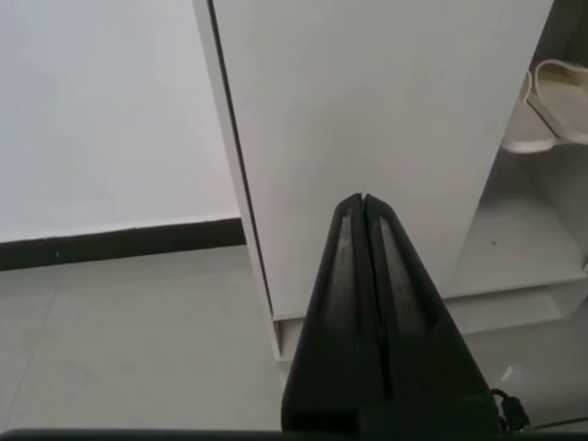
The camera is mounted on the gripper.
camera-nearest of the point at (9,276) and the point at (444,246) = The point at (444,246).
camera-to-point at (435,63) distance = 28.7 cm.
the point at (21,303) depth value = 71.1 cm.
the point at (446,114) depth = 31.8 cm.
real distance the point at (384,65) to the point at (9,276) = 76.2 cm.
depth to the point at (61,278) = 73.5 cm.
estimated depth of the point at (384,65) = 28.5 cm.
est. distance the point at (21,303) to the point at (435,63) = 75.3 cm.
